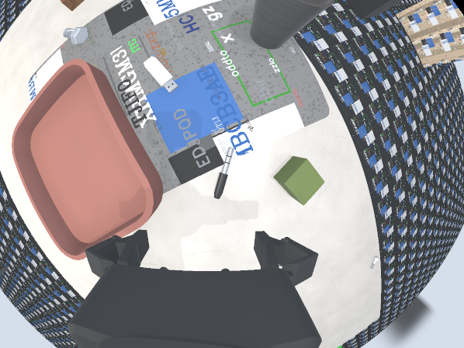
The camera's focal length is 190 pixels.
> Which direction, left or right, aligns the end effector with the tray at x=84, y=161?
Left.
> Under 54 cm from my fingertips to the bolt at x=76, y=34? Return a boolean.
True
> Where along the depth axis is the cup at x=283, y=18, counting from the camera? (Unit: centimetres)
Around 10.8 cm.
